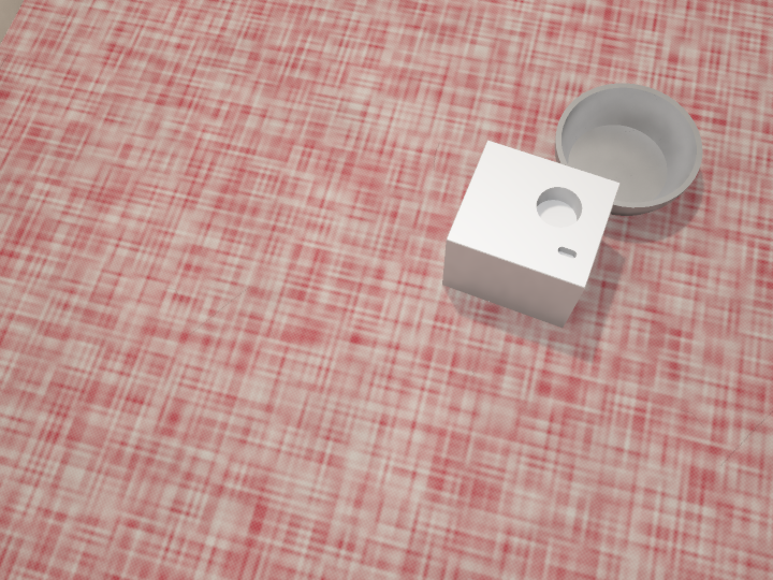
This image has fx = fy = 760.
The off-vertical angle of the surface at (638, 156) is 90°.
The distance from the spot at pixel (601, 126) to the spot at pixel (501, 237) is 16.5 centimetres.
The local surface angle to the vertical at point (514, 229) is 90°.
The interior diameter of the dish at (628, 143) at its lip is 9.2 centimetres.
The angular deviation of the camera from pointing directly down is 22°.
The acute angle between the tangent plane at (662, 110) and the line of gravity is 11°.
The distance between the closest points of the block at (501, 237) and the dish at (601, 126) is 0.6 centimetres.
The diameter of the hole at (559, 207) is 2.8 centimetres.
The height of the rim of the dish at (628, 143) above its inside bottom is 3.1 centimetres.
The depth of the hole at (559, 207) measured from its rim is 1.7 centimetres.
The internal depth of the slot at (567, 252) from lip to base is 0.7 centimetres.
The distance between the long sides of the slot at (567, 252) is 0.5 centimetres.
